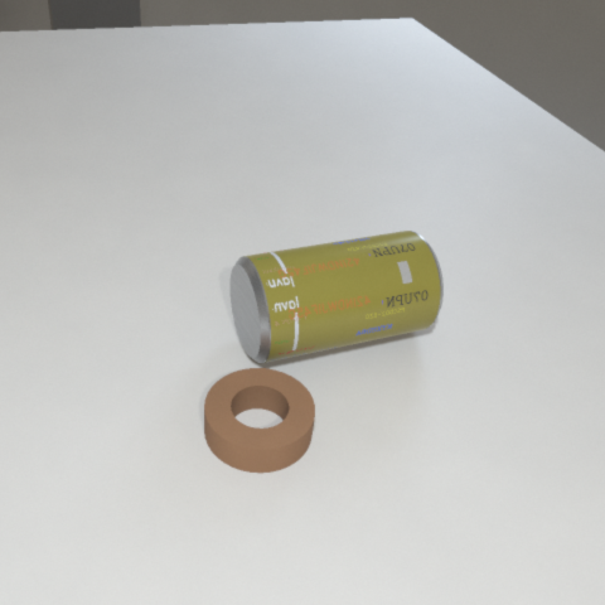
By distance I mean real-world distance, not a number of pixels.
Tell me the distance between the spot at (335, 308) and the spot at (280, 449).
0.093m
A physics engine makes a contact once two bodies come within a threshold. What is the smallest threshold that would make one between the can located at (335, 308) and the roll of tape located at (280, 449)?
0.008m
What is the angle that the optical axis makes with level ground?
38 degrees
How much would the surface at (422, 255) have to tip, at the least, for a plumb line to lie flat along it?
67 degrees
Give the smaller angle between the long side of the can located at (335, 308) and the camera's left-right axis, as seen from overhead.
22 degrees
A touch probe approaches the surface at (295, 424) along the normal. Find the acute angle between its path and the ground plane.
90 degrees
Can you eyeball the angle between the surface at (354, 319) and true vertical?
10 degrees
